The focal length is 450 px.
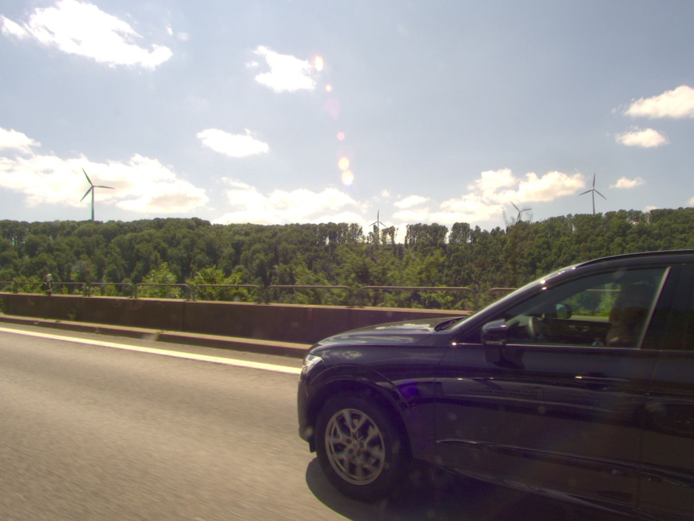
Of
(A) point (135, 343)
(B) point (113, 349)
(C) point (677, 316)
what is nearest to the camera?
(C) point (677, 316)

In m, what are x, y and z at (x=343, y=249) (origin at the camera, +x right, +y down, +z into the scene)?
(-0.08, -0.29, 13.07)

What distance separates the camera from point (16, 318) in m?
15.2

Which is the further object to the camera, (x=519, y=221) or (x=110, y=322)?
(x=110, y=322)

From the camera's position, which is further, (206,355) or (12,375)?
(206,355)

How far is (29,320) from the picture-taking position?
48.4ft

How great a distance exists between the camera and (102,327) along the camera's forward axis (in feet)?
40.2

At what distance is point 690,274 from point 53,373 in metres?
8.45

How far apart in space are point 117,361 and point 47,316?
29.7ft

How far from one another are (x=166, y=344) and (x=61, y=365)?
2378 millimetres

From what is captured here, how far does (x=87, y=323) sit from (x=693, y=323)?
565 inches

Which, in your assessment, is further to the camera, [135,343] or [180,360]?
[135,343]

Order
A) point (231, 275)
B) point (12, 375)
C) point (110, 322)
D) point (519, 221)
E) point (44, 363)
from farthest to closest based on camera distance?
point (231, 275) → point (110, 322) → point (519, 221) → point (44, 363) → point (12, 375)

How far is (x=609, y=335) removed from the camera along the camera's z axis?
3576 mm

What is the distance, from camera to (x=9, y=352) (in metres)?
9.64

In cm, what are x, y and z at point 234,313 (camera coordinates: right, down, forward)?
(-254, 114, 1032)

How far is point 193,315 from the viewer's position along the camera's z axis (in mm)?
11135

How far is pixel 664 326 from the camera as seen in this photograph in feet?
10.6

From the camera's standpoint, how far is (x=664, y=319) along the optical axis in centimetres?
321

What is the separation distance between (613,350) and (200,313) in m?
9.37

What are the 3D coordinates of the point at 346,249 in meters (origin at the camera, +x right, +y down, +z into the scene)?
(0.00, -0.29, 13.04)

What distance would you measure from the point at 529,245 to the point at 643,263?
31.2 feet

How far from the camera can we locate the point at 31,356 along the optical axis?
29.4 ft
